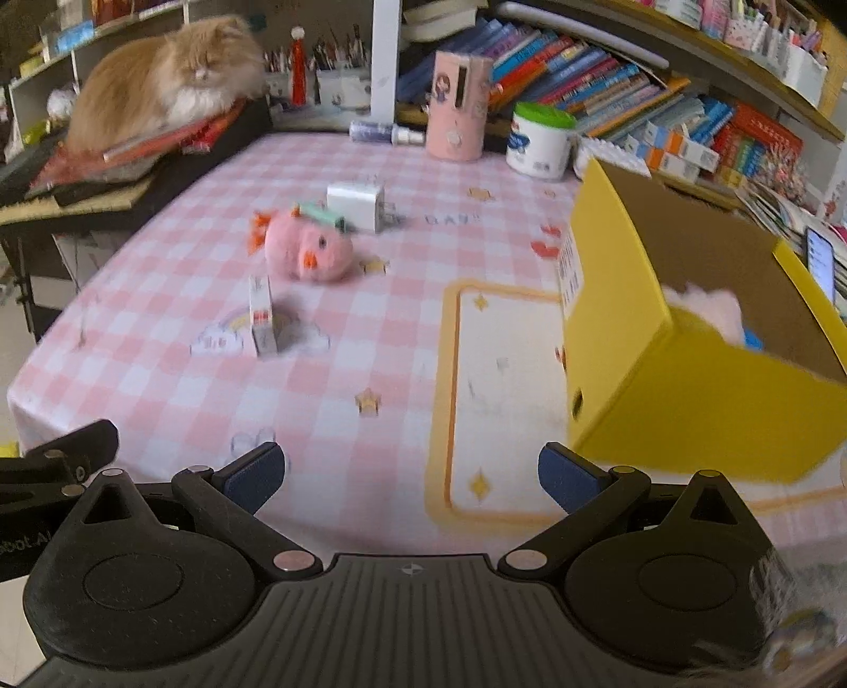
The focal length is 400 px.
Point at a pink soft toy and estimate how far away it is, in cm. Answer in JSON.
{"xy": [304, 249], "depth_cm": 30.4}
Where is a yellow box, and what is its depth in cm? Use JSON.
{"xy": [660, 392], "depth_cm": 17.2}
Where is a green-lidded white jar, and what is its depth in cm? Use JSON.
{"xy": [539, 144], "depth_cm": 49.1}
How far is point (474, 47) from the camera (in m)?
0.540
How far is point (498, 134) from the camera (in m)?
0.593
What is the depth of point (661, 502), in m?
0.073
